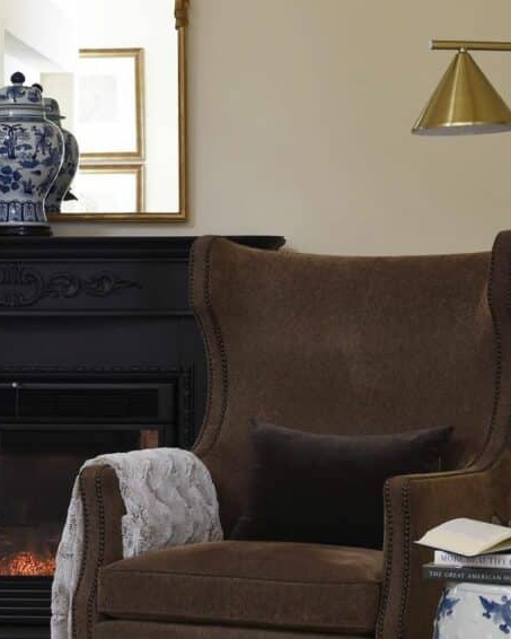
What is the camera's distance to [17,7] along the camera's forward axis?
4439 millimetres

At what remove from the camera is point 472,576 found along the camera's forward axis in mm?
2779

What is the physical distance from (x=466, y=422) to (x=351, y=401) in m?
0.29

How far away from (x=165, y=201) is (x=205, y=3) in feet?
1.96

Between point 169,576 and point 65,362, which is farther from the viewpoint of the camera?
point 65,362

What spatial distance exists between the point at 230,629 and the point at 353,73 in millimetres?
1998

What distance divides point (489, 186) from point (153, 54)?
1.06 meters

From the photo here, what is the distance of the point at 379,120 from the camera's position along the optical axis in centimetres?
447

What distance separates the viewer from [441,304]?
3603mm

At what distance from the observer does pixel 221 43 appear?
14.7 feet

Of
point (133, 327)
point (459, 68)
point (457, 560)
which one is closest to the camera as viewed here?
point (457, 560)

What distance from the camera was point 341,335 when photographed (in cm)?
367

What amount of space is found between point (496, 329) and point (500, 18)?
52.5 inches

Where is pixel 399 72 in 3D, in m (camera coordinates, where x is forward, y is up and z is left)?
(4.46, 0.72, -0.42)

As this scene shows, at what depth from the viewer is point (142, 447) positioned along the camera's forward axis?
4.23 m

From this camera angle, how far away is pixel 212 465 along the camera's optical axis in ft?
11.8

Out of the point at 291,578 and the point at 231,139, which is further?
the point at 231,139

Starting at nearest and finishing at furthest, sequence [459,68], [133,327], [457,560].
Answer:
[457,560] → [459,68] → [133,327]

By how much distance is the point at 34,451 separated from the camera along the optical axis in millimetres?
4228

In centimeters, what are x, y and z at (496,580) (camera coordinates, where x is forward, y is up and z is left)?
(276, -48, -44)

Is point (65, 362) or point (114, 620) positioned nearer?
point (114, 620)

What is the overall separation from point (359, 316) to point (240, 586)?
892mm

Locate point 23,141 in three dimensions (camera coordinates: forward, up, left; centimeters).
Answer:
(421, 49, 65)
